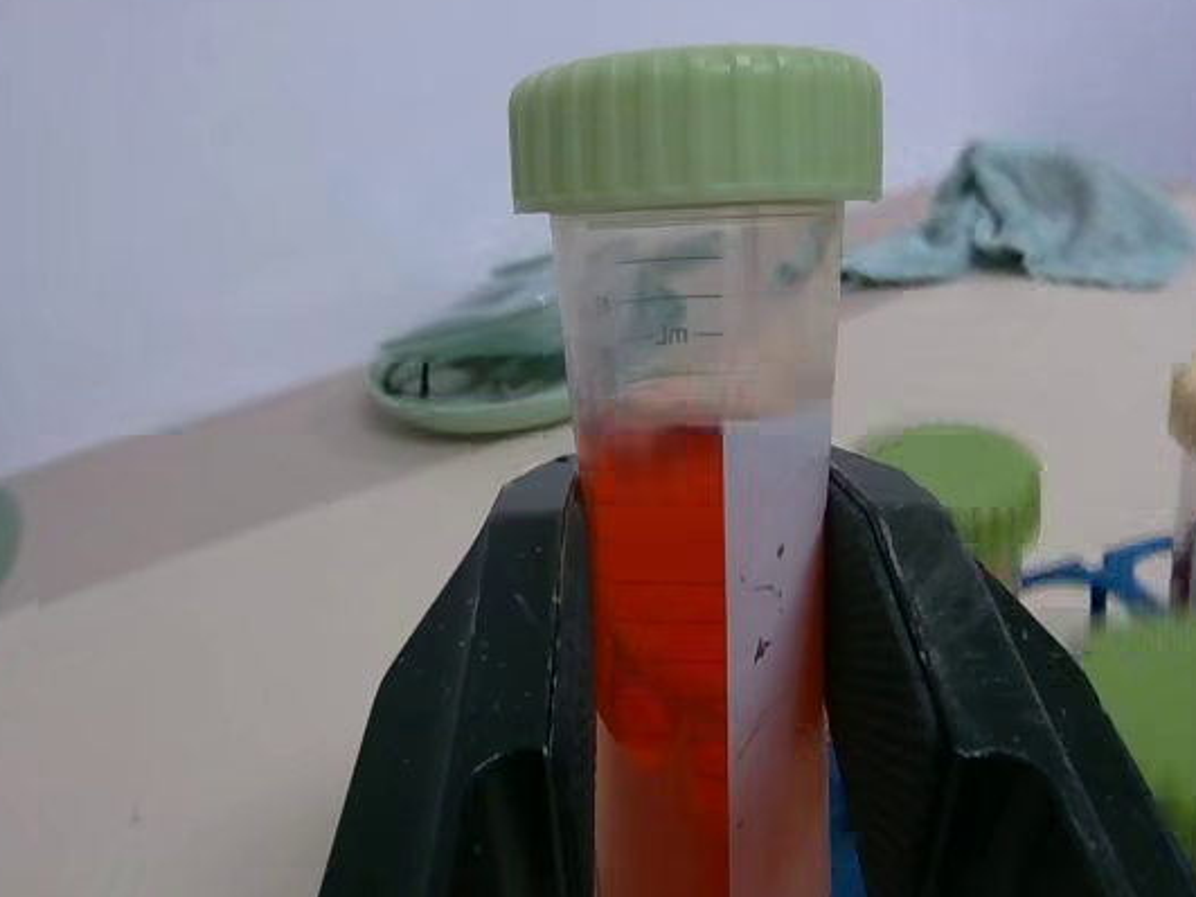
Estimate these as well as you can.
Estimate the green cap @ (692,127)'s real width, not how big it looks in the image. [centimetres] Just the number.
1.2
